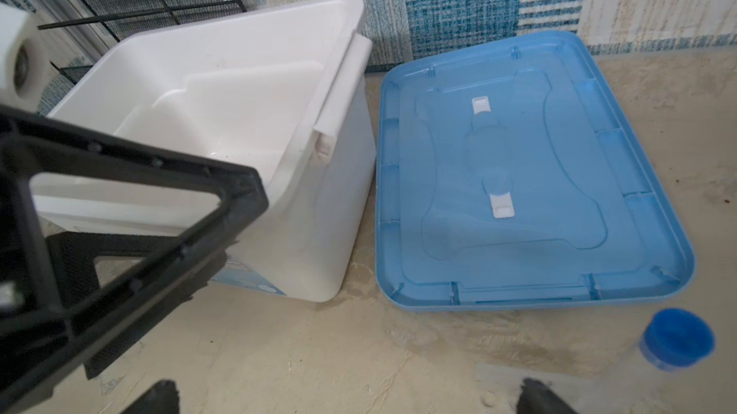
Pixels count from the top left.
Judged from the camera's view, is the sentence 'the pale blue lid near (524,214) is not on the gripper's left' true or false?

True

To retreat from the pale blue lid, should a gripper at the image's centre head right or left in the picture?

Left

